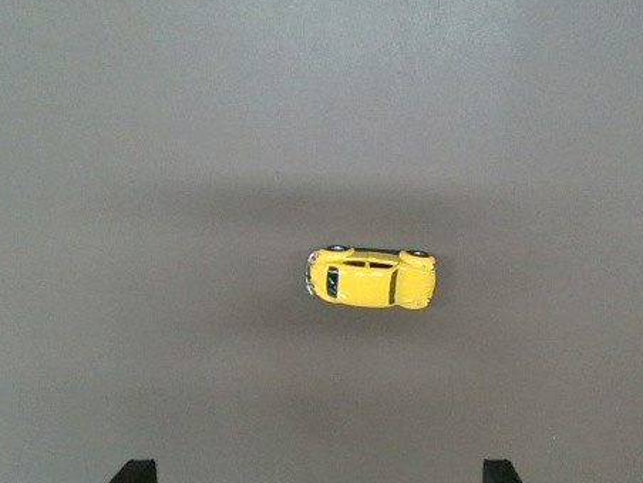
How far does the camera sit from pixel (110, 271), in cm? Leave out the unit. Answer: 49.5
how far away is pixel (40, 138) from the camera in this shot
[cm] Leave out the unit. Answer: 46.9
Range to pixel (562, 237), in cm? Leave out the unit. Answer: 45.9
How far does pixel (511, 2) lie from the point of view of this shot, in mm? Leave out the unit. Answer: 416
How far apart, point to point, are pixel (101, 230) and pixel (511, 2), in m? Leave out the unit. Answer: 0.382
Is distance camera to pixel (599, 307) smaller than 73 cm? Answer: Yes.
